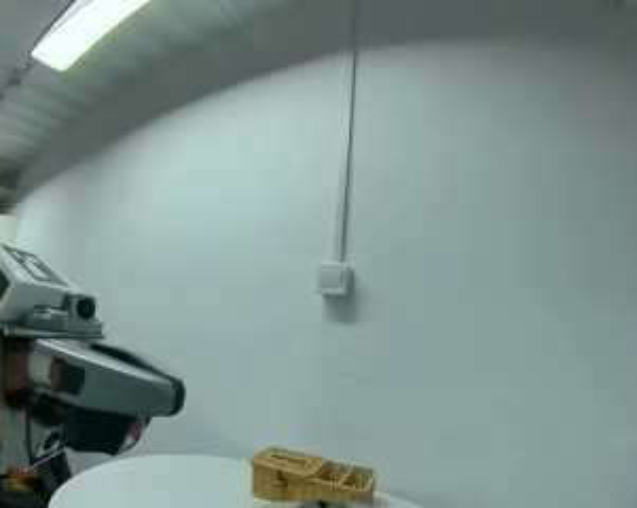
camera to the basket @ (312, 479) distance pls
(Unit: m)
0.612 metres
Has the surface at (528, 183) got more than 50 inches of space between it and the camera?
No
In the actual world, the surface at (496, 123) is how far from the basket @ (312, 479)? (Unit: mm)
1102 millimetres
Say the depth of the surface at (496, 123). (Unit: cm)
90.0 centimetres
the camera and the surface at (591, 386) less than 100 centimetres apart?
Yes
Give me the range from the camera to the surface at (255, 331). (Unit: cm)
102.7 centimetres
